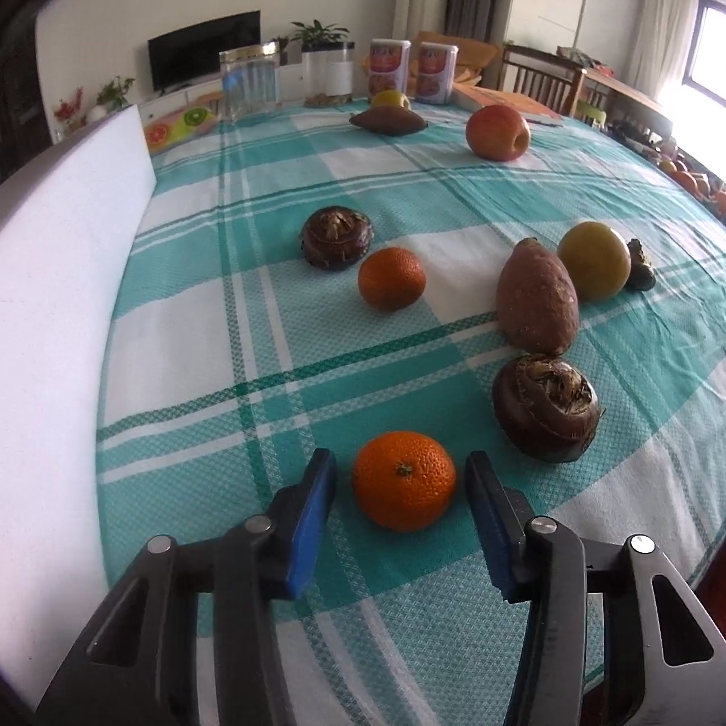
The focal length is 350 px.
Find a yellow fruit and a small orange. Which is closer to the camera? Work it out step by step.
Yellow fruit: pixel (593, 253), depth ≈ 16.3 cm
Small orange: pixel (404, 474), depth ≈ 10.0 cm
Comparison: 10.0 < 16.3
Answer: small orange
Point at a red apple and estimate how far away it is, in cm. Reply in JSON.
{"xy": [497, 132], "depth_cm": 27.0}
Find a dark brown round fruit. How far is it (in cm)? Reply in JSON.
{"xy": [547, 406], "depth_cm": 11.5}
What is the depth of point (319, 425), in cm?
13.4
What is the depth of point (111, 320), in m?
0.15
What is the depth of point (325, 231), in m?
0.17
